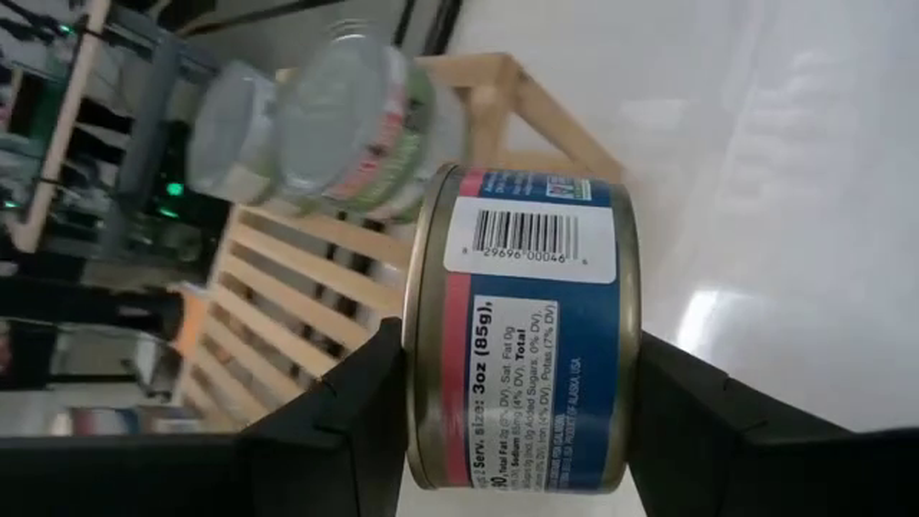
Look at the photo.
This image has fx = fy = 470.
- Before I go further, how long is the tin? A rough figure will do. Reply in plain English.
- Probably 7 cm.
- Would you mind estimating how wide the tin is? A rough figure will do. Reply in plain English.
- roughly 4 cm
